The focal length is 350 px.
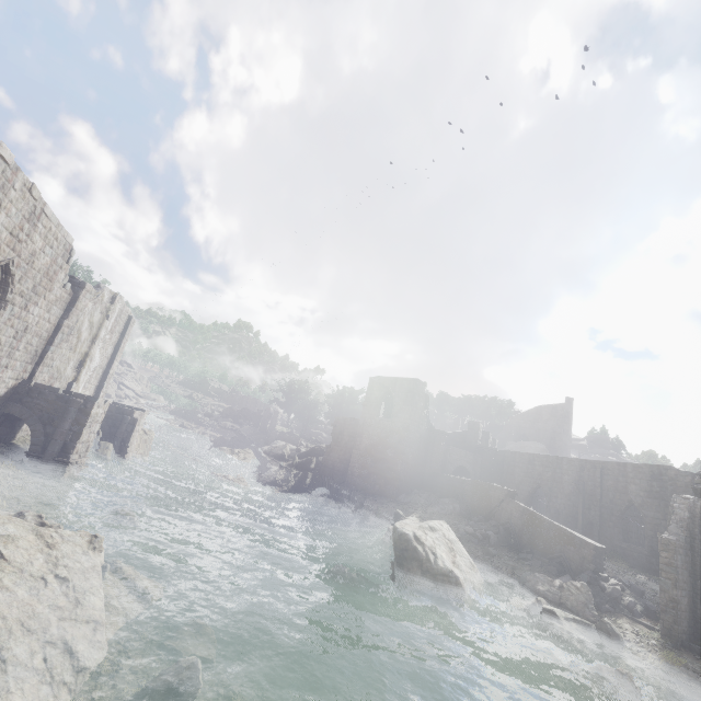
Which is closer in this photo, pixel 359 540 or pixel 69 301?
pixel 69 301

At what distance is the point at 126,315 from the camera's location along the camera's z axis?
27000 mm

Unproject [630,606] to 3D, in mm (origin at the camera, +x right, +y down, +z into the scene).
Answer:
(12607, 11521, 15789)

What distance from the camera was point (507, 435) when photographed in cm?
6700

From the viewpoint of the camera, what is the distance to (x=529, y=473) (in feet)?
110

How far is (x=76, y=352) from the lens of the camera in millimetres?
20578

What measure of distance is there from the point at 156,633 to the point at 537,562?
19.8 meters

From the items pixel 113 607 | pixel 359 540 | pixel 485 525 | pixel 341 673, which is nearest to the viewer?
pixel 113 607

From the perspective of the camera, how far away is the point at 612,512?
26.6m

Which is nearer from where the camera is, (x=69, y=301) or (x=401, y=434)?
(x=69, y=301)

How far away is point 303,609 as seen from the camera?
1298 cm

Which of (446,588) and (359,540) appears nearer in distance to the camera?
(446,588)

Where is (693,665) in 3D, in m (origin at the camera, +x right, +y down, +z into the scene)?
(12.34, 11.31, 12.59)

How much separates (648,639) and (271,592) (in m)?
15.1

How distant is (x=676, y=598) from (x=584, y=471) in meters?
16.3

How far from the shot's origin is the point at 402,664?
11383mm

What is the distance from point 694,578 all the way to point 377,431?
23304mm

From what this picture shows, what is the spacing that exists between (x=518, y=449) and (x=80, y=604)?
6578 cm

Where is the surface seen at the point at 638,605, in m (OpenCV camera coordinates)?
(13.16, 11.66, 16.05)

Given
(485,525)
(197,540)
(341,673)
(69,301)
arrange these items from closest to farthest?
(341,673) < (197,540) < (69,301) < (485,525)

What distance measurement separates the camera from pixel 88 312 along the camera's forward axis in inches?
801

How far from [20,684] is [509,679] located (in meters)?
13.2

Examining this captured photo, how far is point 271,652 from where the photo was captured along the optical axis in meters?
9.82
